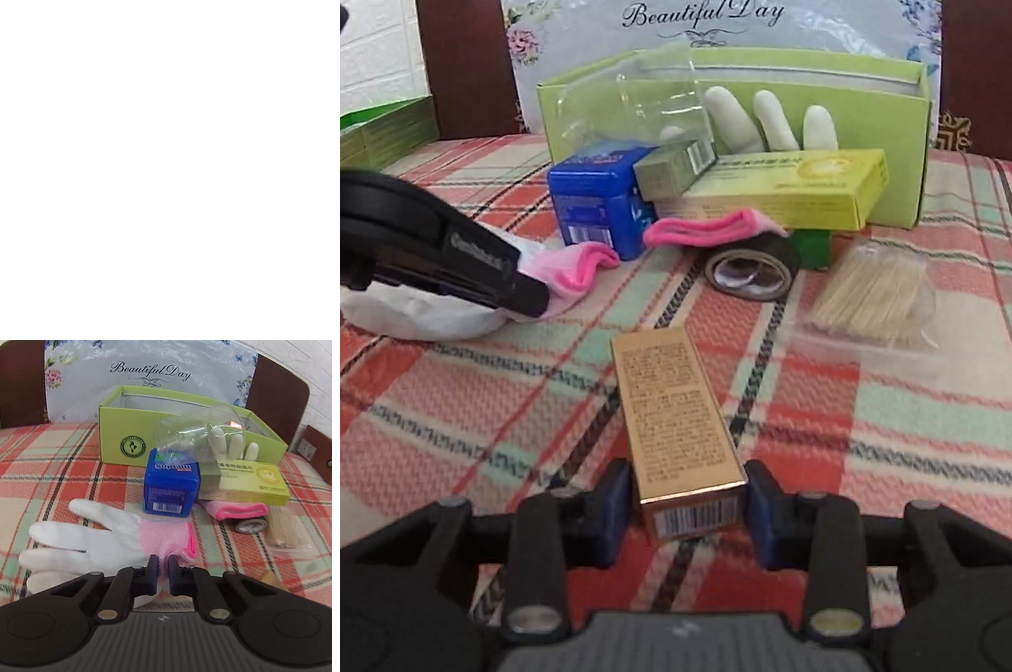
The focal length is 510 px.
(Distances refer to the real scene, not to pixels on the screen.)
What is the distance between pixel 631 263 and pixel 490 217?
15.6 cm

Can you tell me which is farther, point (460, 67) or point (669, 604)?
point (460, 67)

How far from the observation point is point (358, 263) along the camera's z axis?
152mm

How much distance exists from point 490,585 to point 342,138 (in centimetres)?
58.1

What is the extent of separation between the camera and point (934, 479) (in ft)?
0.52

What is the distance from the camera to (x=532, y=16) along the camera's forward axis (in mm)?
495

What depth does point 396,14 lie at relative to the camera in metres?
0.57

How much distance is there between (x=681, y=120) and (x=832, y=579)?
0.903 feet

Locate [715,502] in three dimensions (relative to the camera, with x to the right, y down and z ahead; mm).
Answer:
(10, 42, 126)

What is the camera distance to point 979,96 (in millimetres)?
395

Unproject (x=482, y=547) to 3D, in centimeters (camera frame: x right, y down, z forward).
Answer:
(-3.6, 3.9, 8.6)

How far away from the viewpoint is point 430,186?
45.5cm

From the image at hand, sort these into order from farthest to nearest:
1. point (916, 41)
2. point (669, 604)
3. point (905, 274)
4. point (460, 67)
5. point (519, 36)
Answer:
point (460, 67)
point (519, 36)
point (916, 41)
point (905, 274)
point (669, 604)

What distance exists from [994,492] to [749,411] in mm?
97

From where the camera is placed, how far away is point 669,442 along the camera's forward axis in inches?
5.38

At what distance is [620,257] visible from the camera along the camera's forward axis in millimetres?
293

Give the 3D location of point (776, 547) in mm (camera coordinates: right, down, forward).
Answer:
(19, 41, 92)

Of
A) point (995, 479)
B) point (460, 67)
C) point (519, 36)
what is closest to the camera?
point (995, 479)

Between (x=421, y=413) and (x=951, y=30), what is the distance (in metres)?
0.52

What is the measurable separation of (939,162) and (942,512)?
0.40 metres

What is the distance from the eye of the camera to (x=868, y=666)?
0.153 ft

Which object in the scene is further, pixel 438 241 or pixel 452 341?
pixel 452 341
